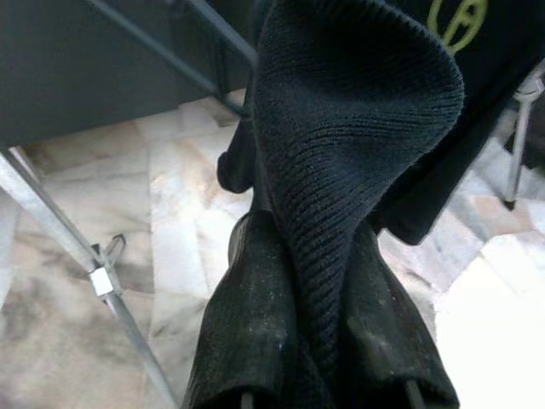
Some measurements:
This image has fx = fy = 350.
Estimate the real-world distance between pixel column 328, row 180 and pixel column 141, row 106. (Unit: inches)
31.6 in.

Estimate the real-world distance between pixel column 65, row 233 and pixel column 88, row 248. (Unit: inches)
2.2 in.

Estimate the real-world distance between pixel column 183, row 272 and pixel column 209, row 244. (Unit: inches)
3.7 in.

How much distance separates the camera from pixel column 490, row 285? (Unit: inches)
35.9 in.

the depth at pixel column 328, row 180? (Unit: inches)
2.5 in.

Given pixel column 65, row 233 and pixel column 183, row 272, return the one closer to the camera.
Pixel column 65, row 233.

